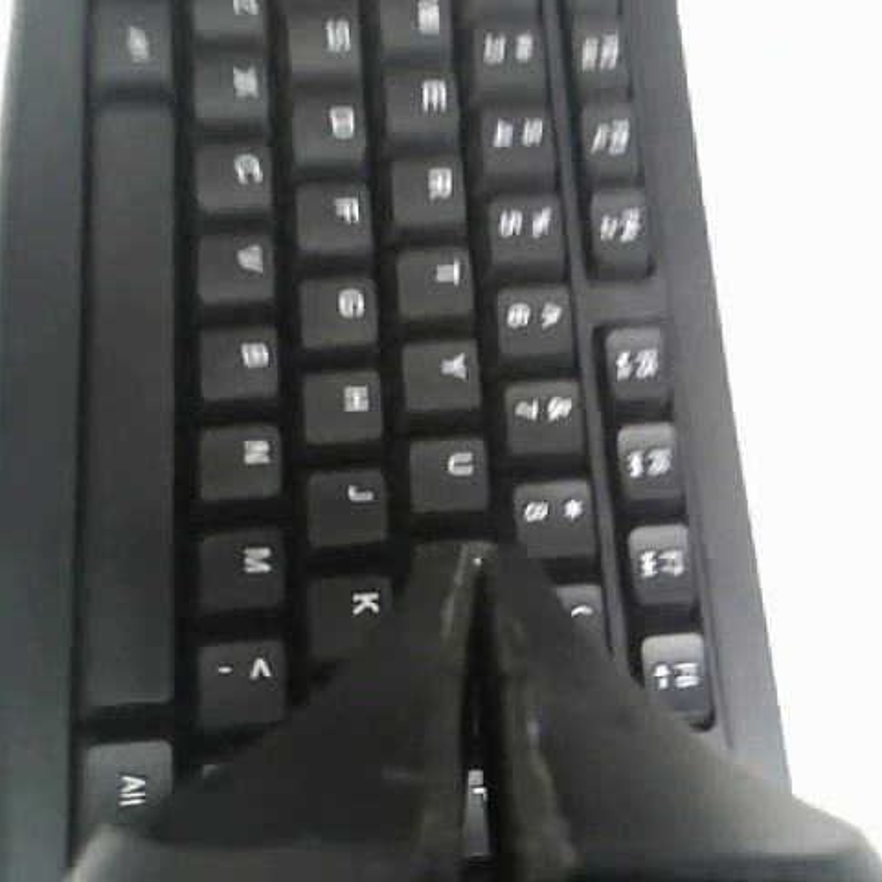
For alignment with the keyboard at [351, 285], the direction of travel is left.
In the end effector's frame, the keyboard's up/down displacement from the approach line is 3.4 centimetres up.
